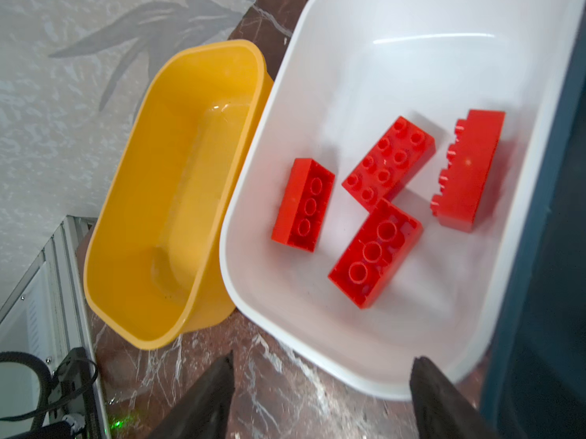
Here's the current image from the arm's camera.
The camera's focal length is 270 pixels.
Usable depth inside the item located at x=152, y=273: 6.4 cm
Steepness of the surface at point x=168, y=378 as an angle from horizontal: 0 degrees
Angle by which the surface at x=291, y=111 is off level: 81 degrees
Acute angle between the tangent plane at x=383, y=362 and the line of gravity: 10 degrees
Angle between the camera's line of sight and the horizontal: 55 degrees
